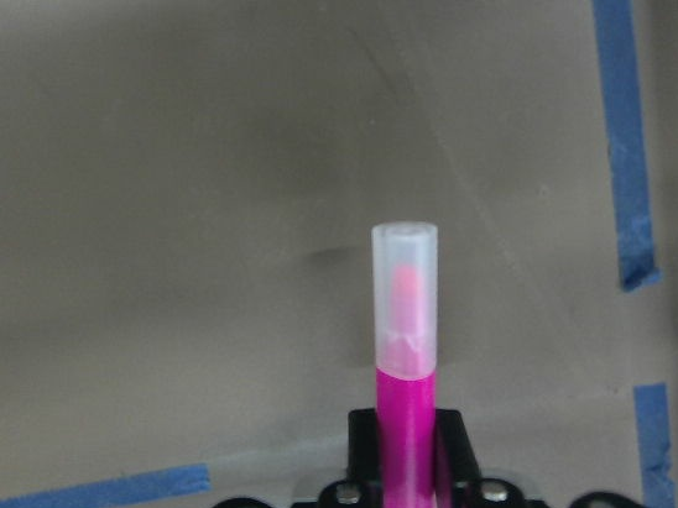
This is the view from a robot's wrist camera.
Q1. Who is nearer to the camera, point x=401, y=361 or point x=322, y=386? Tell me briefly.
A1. Measured from the camera, the closer of point x=401, y=361 and point x=322, y=386 is point x=401, y=361.

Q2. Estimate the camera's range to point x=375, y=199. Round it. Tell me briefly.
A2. Looking through the camera, point x=375, y=199 is about 0.16 m away.

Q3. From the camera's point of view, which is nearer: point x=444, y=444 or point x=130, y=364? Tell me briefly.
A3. Weighing point x=444, y=444 against point x=130, y=364 for camera distance, the nearer is point x=444, y=444.

